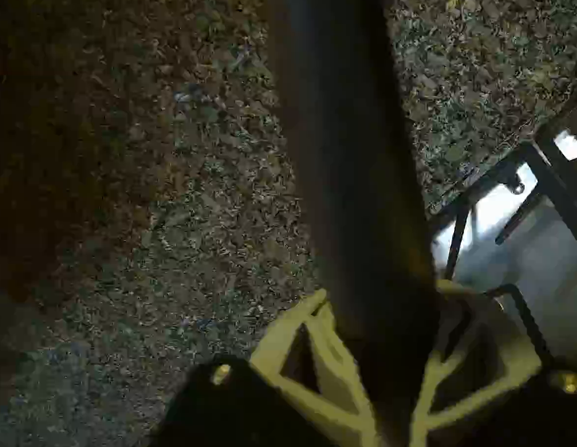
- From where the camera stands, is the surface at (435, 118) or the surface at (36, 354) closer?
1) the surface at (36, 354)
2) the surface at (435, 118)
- 2
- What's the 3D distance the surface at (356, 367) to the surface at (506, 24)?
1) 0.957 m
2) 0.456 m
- 2
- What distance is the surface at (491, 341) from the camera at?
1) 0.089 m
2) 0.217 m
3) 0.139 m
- 1
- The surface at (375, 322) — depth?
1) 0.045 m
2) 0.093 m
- 2
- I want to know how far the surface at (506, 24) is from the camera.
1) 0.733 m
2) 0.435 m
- 2
